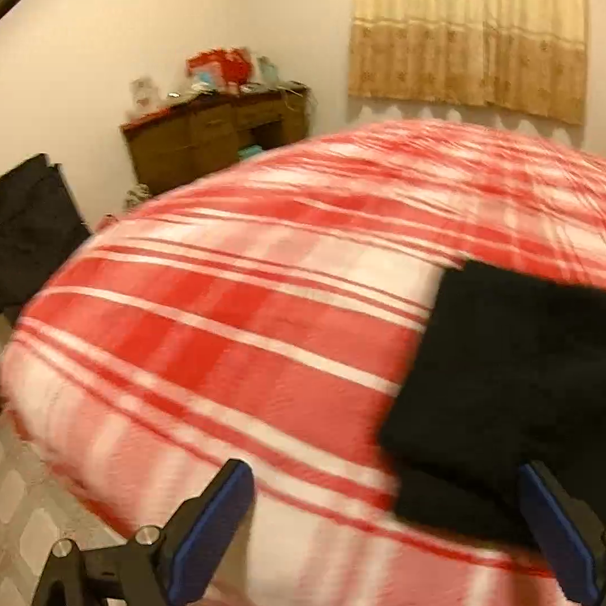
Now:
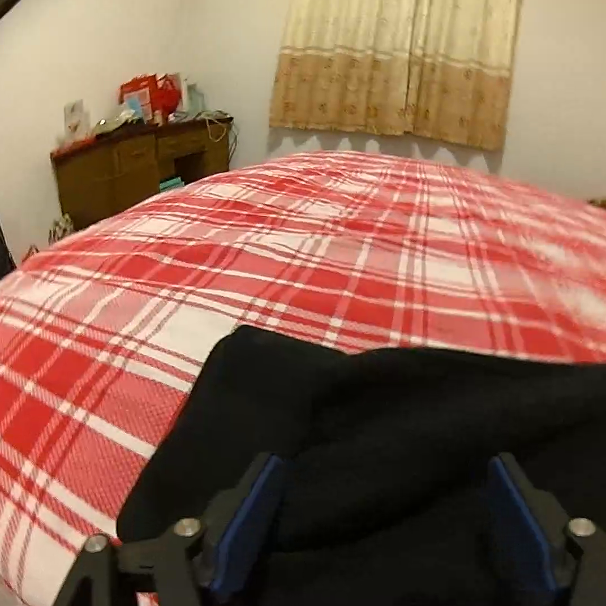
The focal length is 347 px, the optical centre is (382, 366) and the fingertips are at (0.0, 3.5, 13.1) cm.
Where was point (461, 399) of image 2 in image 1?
out of view
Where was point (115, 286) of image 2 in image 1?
[273, 224]
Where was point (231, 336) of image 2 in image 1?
[459, 274]
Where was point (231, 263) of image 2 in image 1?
[392, 212]
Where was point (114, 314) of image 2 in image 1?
[287, 250]
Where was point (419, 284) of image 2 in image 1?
[569, 247]
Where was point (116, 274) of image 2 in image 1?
[266, 215]
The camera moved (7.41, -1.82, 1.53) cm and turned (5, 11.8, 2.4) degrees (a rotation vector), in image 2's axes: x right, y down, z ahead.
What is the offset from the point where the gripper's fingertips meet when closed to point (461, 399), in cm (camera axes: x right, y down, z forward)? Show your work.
Match in image 1: out of view, so can't triangulate
Depth ≈ 16.2 cm
Right of the camera = (x - centre x) · depth / focal length = (461 - 382) · 16.2 / 347 = 3.7 cm
Down from the camera = (y - centre y) · depth / focal length = (399 - 366) · 16.2 / 347 = 1.5 cm
Offset = (right, down, depth) - fingertips = (3.7, 1.5, 16.2) - (0.0, 3.5, 13.1) = (3.7, -2.0, 3.1) cm
Would the fingertips close on that exact spot? no
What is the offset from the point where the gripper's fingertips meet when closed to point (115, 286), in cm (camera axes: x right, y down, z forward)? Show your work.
Match in image 1: (273, 224)
Lens distortion: too large to triangulate
Depth ≈ 20.2 cm
Right of the camera ≈ -20.5 cm
Down from the camera ≈ -6.2 cm
Offset = (right, down, depth) - fingertips = (-20.5, -6.2, 20.2) - (0.0, 3.5, 13.1) = (-20.5, -9.7, 7.1) cm
Would the fingertips close on that exact spot? no
